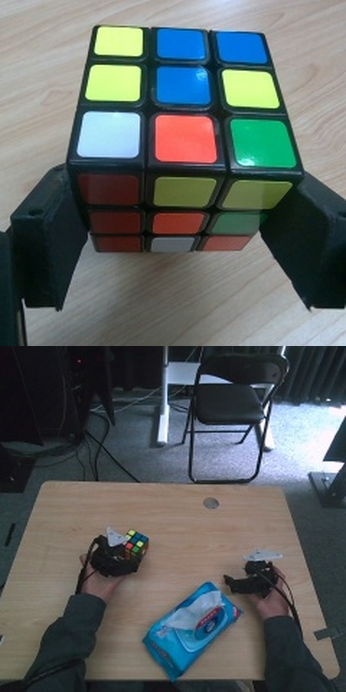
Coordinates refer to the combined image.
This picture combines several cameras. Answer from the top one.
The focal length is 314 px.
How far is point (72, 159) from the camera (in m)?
0.075
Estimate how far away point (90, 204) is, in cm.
8.7
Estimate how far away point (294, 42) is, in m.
0.241
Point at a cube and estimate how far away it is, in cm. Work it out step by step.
Position in the image: (185, 136)
Opposite edges: (69, 139), (293, 139)
Apparent size = 293 - 69 = 224 px
Real size ≈ 5.7 cm
Distance = focal length · real size / apparent size = 314 · 5.7 / 224 = 8.0 cm
